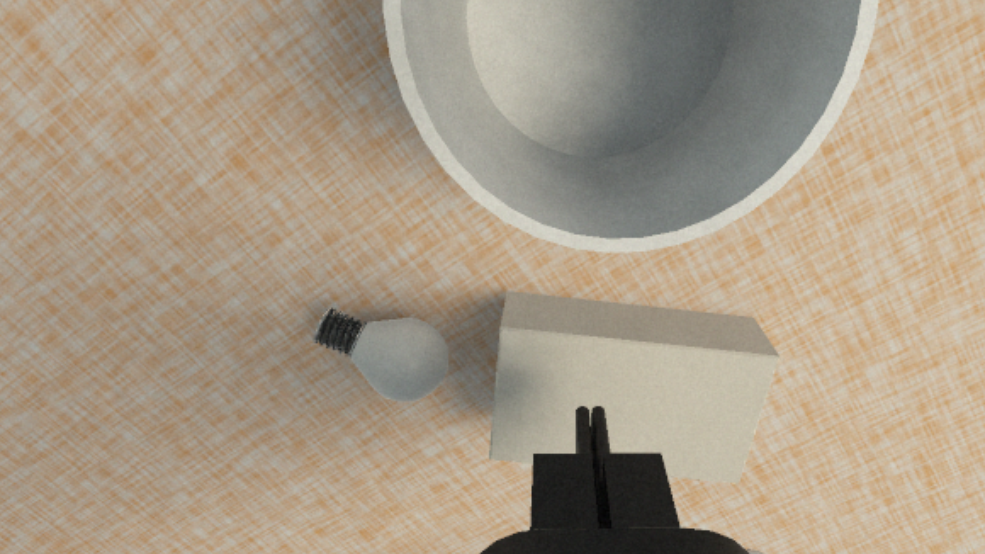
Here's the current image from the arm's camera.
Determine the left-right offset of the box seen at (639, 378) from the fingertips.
1.8 centimeters to the right
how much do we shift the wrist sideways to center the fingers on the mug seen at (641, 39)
1.6 centimeters to the right
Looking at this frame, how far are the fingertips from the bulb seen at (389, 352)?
7.3 centimeters
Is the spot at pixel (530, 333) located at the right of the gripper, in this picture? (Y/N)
N
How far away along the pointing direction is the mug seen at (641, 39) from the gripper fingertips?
5.5 centimeters
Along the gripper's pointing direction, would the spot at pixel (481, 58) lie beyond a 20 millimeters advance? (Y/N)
Y
